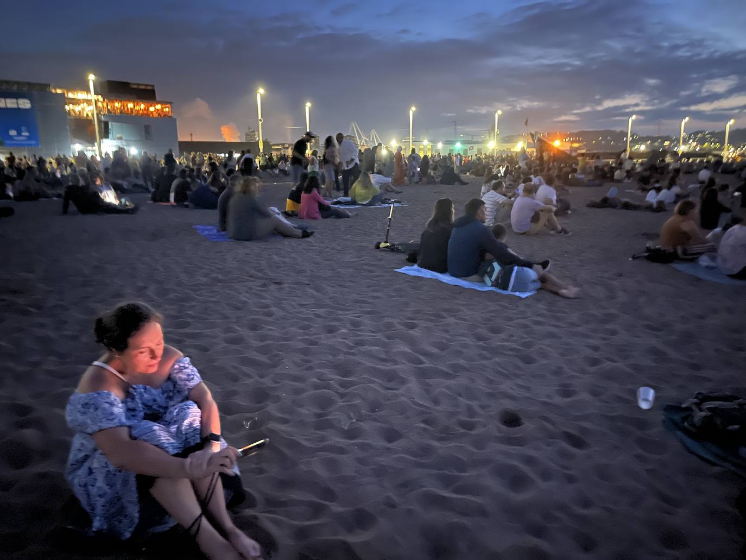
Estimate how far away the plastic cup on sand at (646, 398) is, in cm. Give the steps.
Edges: (645, 386), (645, 410)
True size ≈ 17.4 cm
Size in the image = 410 - 386 = 24 px
Focal length ≈ 470 px
Distance = focal length × true size / size in the image = 470 × 17.4 / 24 = 340.7 cm
